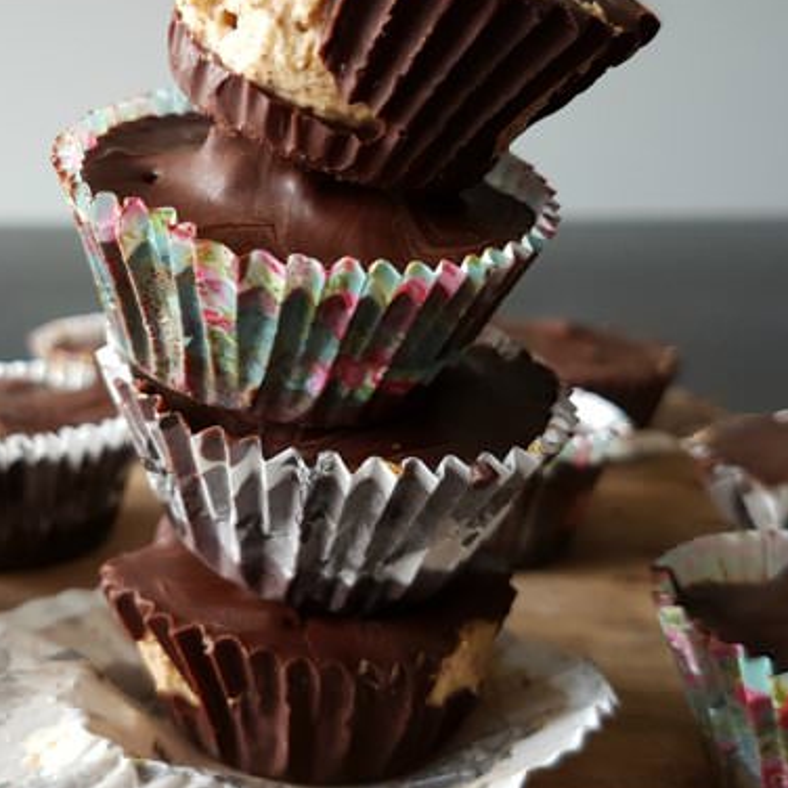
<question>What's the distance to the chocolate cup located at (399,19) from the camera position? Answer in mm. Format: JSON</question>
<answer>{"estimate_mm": 252}</answer>
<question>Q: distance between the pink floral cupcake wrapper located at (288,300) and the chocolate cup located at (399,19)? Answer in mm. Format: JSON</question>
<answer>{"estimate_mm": 38}</answer>
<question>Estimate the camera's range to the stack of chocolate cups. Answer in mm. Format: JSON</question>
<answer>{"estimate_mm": 264}</answer>
